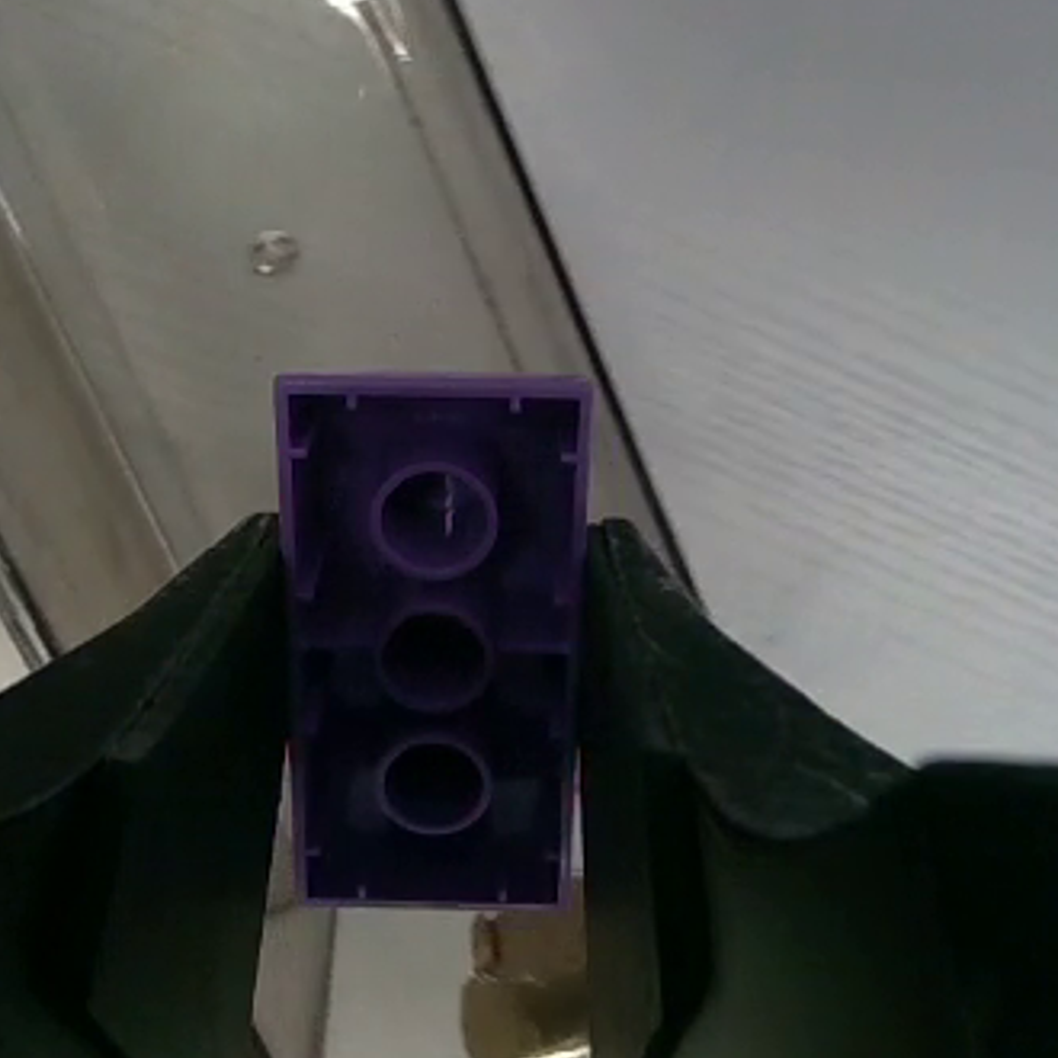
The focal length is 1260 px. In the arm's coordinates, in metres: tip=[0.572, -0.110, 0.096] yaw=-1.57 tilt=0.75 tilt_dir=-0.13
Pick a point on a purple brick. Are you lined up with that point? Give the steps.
Purple brick: pixel (431, 488)
Going straight down, the gripper lands at: (424, 547)
Offset right in the picture ≈ -0.001 m
Offset up in the picture ≈ 0.010 m
Picture right, in the arm's axes = (cos(yaw), sin(yaw)) = (cos(-1.57), sin(-1.57)) = (0.001, -1.000)
Picture up, in the arm's axes = (-sin(yaw), cos(yaw)) = (1.000, 0.001)
Move = offset right × picture right + offset up × picture up = -0.001 × (0.001, -1.000) + 0.010 × (1.000, 0.001) = (0.010, 0.001) m
Target = tip + move = (0.572, -0.110) + (0.010, 0.001) = (0.582, -0.109) m
Length of the move = √(0.010² + 0.001²) = 0.010 m
Lined up (within 0.02 m)? 0.010 < 0.02, so yes
